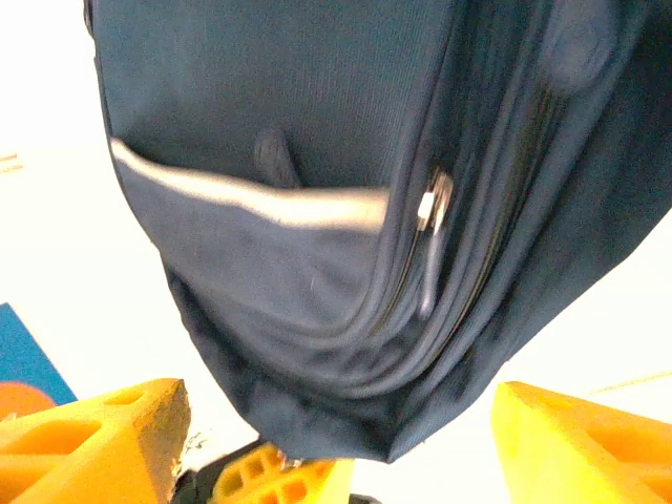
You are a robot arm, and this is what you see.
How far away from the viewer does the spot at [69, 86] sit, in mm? 472 mm
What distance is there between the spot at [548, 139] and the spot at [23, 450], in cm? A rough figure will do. 13 cm
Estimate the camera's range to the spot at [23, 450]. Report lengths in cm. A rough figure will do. 6 cm
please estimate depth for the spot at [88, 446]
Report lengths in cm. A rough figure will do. 6 cm
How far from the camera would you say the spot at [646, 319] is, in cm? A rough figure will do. 19 cm
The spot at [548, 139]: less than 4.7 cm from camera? nope
